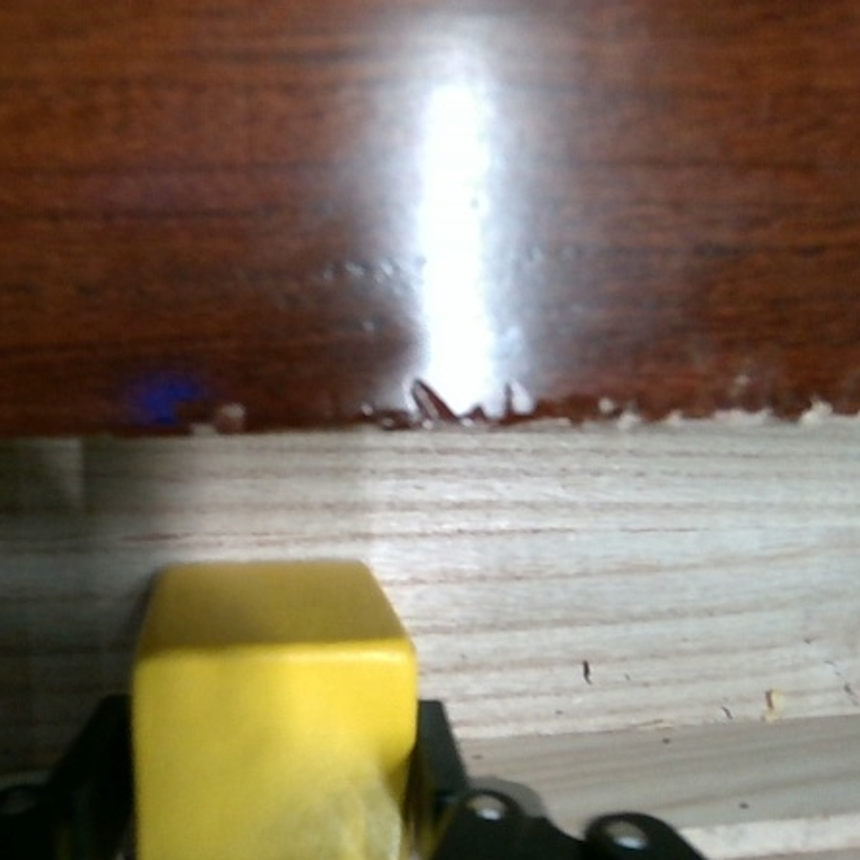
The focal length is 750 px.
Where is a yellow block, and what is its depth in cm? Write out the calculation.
Pixel: (277, 667)
Opposite edges: (134, 733), (414, 733)
Apparent span = 414 - 134 = 280 px
Actual span ≈ 4.8 cm
Depth = focal length · actual span / apparent span = 750 · 4.8 / 280 = 12.9 cm
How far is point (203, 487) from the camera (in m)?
0.17
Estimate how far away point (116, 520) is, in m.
0.17
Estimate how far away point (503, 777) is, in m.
0.18
